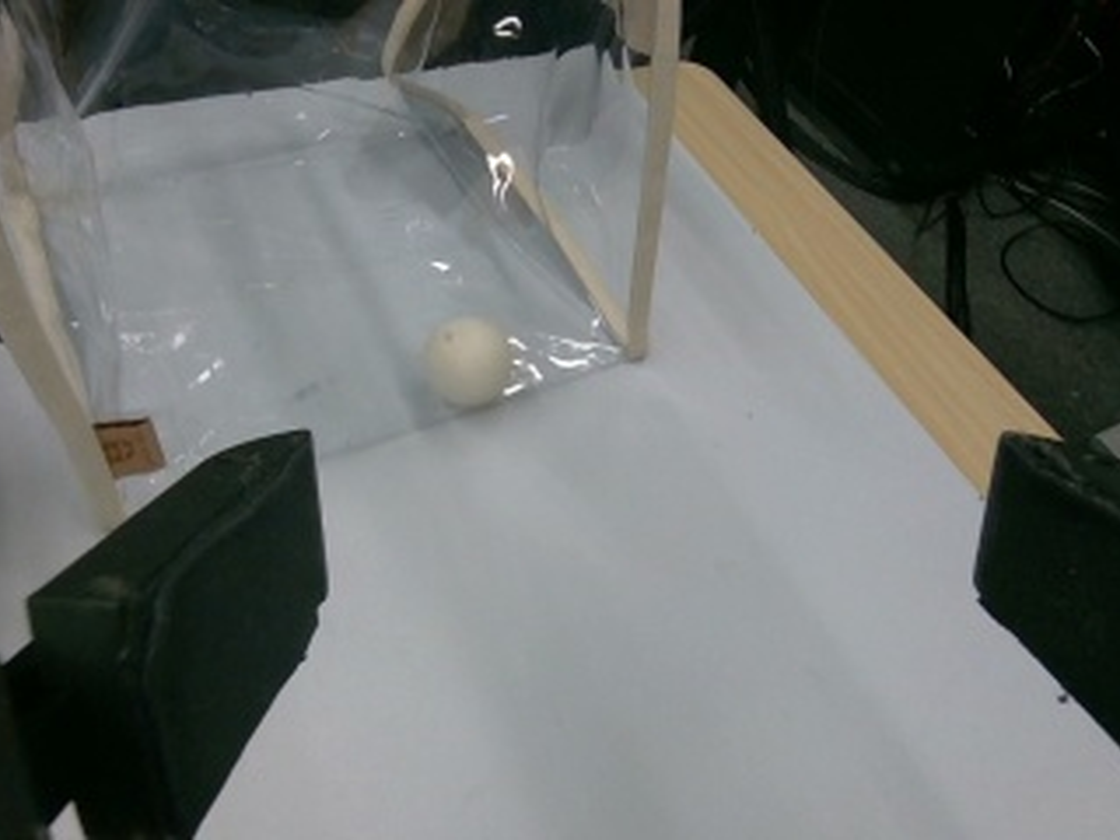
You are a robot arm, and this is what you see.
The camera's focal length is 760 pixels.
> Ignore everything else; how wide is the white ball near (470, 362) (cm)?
3.7 cm
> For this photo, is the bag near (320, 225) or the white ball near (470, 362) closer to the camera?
the white ball
